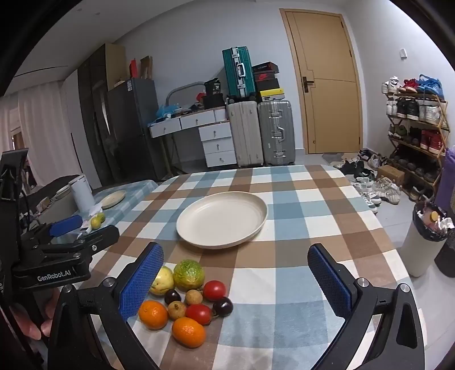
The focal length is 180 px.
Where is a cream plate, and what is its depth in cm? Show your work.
Position in the image: (221, 220)
Opposite edges: (177, 229), (267, 211)
Size in the image = √((267 - 177)² + (229 - 211)²) = 92 px
True size ≈ 19.2 cm
Distance = focal length · true size / size in the image = 180 · 19.2 / 92 = 37.6 cm
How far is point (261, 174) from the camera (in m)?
0.600
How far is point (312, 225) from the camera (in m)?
0.323
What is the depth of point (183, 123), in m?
1.743
